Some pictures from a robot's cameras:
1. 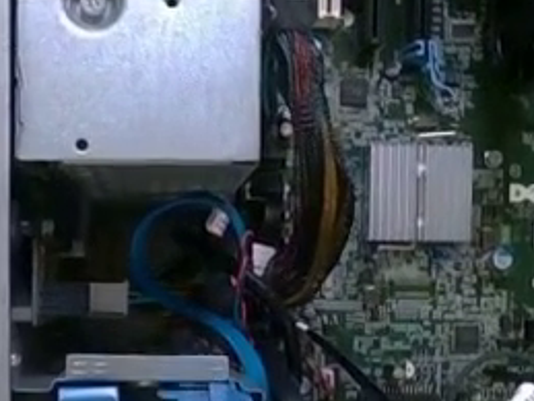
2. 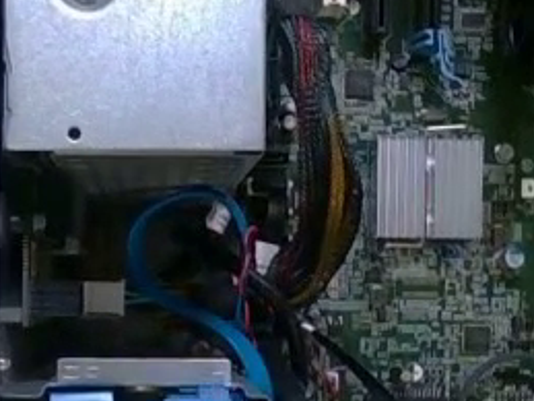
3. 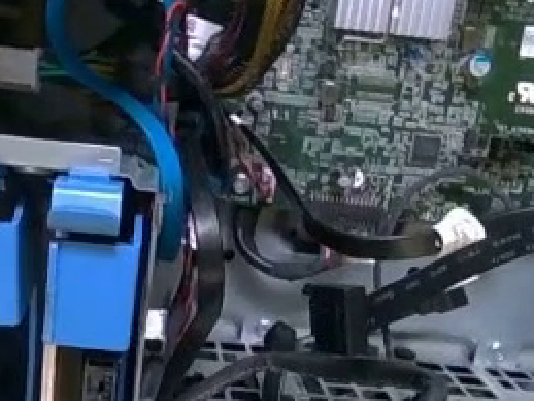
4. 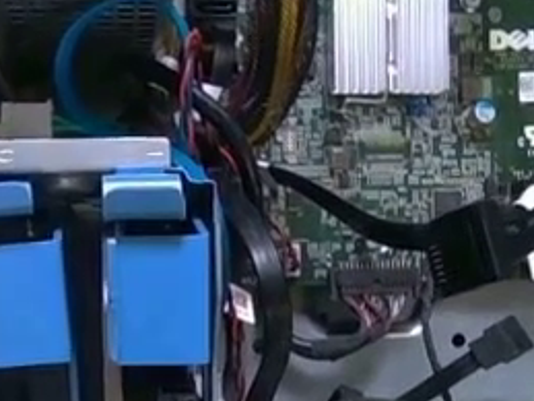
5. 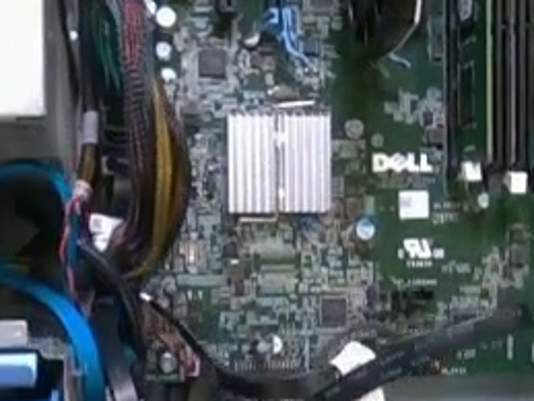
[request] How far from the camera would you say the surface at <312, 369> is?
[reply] 34.9 centimeters.
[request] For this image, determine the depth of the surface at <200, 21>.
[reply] 35.6 centimeters.
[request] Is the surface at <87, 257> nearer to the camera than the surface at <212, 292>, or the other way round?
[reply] The surface at <87, 257>.
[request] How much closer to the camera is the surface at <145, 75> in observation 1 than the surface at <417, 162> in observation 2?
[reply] 13.6 centimeters.
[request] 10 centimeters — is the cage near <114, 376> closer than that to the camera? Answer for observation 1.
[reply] No.
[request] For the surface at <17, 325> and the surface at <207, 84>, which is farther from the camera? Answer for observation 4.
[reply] The surface at <207, 84>.
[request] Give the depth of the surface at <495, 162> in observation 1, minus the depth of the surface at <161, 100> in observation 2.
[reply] 17.4 centimeters.
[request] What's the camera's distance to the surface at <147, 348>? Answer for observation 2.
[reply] 25.4 centimeters.
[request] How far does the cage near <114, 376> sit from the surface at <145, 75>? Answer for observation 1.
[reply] 7.9 centimeters.
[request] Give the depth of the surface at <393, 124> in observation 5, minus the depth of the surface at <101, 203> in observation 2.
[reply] 9.3 centimeters.
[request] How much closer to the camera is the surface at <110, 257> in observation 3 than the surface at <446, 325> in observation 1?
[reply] 17.5 centimeters.
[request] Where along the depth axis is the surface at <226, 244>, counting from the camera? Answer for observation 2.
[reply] 27.2 centimeters.
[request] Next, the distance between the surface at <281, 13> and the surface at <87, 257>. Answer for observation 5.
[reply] 14.3 centimeters.
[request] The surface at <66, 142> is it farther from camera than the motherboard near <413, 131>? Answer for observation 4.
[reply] No.
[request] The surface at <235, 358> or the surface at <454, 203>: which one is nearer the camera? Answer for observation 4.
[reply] The surface at <235, 358>.
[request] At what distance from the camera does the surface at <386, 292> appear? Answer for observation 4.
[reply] 31.8 centimeters.
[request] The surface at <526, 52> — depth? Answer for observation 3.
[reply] 34.2 centimeters.
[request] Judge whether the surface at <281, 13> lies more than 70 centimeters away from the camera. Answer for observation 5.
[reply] No.
